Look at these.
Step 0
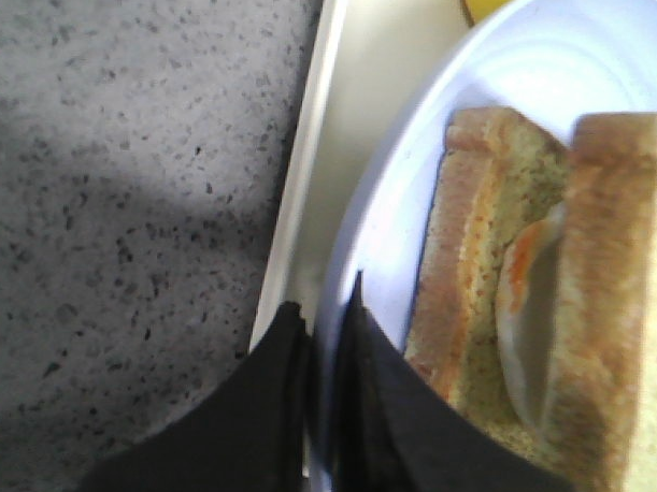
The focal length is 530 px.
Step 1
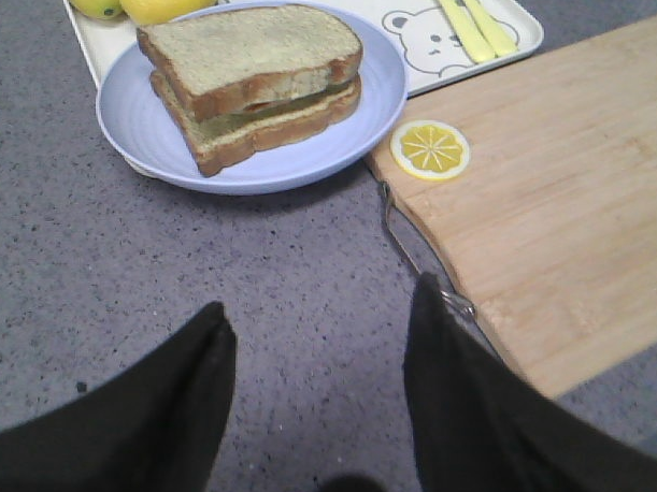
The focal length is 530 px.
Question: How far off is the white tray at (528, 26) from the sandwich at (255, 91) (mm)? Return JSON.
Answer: {"value_mm": 291}

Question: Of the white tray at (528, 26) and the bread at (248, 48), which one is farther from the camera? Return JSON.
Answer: {"value": "white tray"}

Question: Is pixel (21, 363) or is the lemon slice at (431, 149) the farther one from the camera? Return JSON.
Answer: {"value": "lemon slice at (431, 149)"}

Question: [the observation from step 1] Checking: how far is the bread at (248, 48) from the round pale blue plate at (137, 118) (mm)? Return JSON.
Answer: {"value_mm": 105}

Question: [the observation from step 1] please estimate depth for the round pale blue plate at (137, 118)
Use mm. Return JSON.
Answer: {"value_mm": 392}

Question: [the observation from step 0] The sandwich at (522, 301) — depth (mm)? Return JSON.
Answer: {"value_mm": 148}

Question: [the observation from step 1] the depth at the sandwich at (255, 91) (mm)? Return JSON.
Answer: {"value_mm": 332}

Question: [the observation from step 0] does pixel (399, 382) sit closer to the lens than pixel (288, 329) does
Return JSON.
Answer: {"value": true}

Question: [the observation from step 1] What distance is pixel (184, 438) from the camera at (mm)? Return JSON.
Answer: {"value_mm": 89}

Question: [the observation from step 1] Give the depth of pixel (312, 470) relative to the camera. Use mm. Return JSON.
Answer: {"value_mm": 286}

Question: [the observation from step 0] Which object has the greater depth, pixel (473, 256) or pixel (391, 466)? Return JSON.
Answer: {"value": "pixel (473, 256)"}

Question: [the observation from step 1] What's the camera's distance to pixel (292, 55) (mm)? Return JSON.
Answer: {"value_mm": 349}

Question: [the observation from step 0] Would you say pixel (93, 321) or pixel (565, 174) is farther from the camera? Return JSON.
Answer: {"value": "pixel (565, 174)"}

